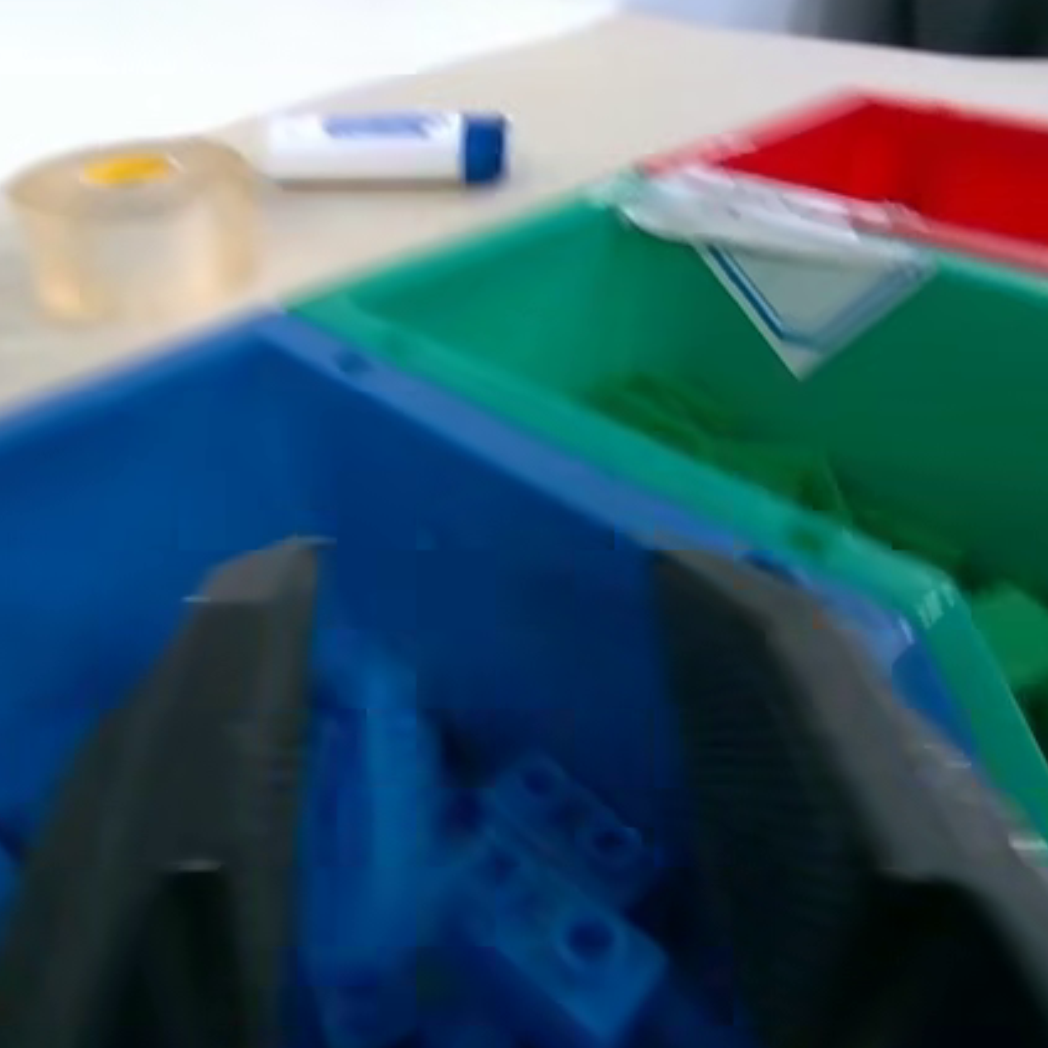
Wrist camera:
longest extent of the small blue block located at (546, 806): 31 mm
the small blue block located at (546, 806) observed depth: 168 mm
